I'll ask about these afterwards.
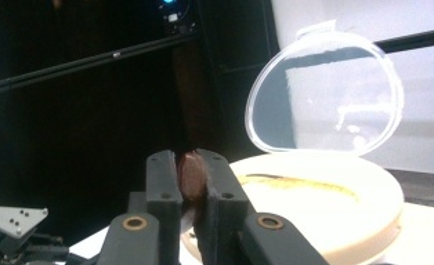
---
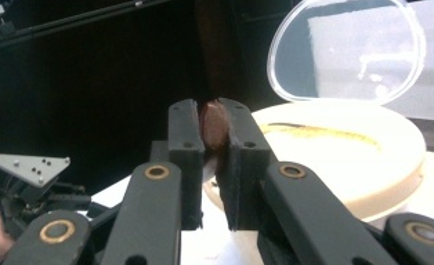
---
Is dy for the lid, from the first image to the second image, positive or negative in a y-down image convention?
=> negative
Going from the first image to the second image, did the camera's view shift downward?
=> yes
